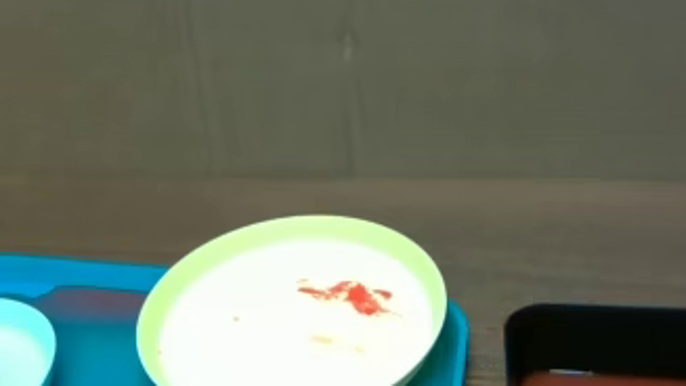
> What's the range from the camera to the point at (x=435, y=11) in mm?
Around 591 mm.
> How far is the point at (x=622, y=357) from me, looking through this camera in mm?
369 mm or so.
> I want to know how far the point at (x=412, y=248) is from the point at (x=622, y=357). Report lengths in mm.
That's roughly 134 mm.
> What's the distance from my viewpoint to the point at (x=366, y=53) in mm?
618 mm.
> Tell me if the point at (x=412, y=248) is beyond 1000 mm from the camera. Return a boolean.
False
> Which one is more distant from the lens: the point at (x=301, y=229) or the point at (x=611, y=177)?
Probably the point at (x=611, y=177).
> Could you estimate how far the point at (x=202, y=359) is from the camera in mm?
Close to 396 mm.
